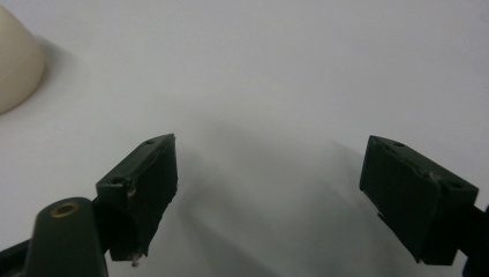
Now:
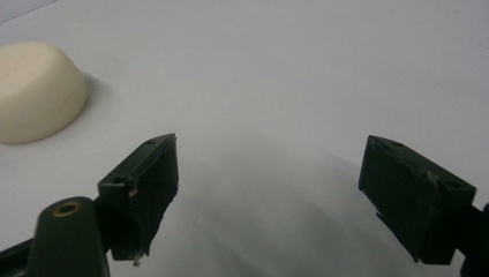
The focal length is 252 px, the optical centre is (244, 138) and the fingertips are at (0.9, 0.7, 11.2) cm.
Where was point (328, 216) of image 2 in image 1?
[329, 210]
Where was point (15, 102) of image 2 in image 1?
out of view
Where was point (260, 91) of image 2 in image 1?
[250, 66]
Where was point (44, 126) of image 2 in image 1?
out of view
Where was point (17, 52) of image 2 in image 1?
out of view
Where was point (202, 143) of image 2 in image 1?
[188, 126]
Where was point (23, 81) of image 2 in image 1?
out of view
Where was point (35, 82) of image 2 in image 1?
out of view
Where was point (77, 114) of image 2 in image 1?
[35, 88]
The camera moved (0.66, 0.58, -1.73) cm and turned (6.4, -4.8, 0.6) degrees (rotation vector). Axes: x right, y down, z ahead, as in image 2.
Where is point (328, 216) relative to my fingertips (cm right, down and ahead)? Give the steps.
In image 1: (329, 210)
Lens distortion: small
With the camera's turn undone = (329, 210) rotated by (-6.4, 4.8, -0.6) degrees = (358, 244)
Shift in x = 358 - 328 = 30 px
Pixels from centre = 358 - 244 = 114 px
Depth = (focal length * move right - pixels from centre * move ahead) / shift = (252 * 0.66 - 114 * (-1.73)) / 30 = (166.32 - (-197.22)) / 30 = 363.54 / 30 = 12.1 cm
Right of the camera = (x - centre x) * depth / focal length = (328 - 244) * 12.1 / 252 = 4.0 cm
Down from the camera = (y - centre y) * depth / focal length = (216 - 138) * 12.1 / 252 = 3.7 cm
Offset = (right, down, depth) - fingertips = (4.0, 3.7, 12.1) - (0.9, 0.7, 11.2) = (3.1, 3.0, 0.9) cm
Between the fingers? no
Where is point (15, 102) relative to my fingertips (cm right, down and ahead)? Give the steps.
In image 1: out of view, so can't triangulate
Depth ≈ 13.5 cm
Right of the camera ≈ -12.4 cm
Down from the camera ≈ -2.0 cm
Offset = (right, down, depth) - fingertips = (-12.4, -2.0, 13.5) - (0.9, 0.7, 11.2) = (-13.3, -2.7, 2.3) cm
Between the fingers? no
